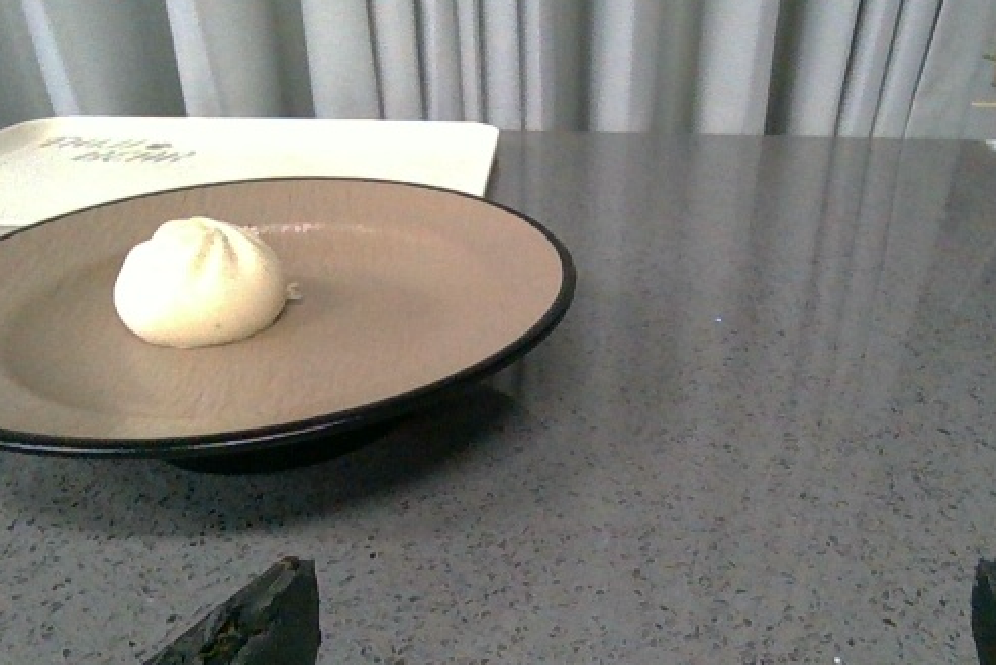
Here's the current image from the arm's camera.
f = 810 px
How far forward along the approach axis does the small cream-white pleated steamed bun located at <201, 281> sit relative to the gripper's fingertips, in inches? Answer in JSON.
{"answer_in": 7.1}
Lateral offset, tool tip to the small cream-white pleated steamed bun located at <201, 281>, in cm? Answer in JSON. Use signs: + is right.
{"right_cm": -13.1}
